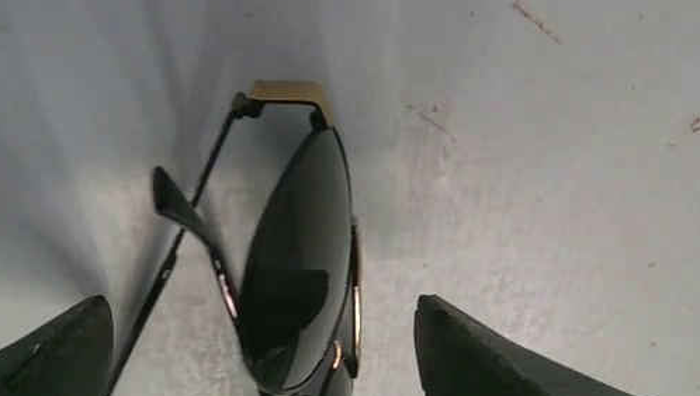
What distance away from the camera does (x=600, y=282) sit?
0.189 m

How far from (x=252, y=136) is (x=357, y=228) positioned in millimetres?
38

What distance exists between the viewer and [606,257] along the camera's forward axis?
0.600 ft

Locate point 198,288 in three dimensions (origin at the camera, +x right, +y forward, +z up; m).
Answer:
(-0.039, 0.150, -0.023)

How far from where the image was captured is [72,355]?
0.350 feet

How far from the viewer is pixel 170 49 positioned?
115 mm

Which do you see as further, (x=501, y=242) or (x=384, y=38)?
(x=501, y=242)

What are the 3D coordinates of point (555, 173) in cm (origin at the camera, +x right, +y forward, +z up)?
(5.1, 15.9, 0.6)

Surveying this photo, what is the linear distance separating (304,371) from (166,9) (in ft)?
0.262

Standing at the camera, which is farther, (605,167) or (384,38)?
(605,167)

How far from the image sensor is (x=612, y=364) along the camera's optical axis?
0.216m

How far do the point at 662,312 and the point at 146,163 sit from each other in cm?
17.0

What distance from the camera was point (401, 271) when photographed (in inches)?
6.51

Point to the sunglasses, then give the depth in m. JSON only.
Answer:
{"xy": [295, 264], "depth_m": 0.120}

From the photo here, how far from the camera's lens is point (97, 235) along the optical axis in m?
0.133

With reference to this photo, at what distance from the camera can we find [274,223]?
0.118 metres

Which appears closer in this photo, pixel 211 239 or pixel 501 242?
pixel 211 239

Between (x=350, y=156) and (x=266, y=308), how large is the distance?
41 mm
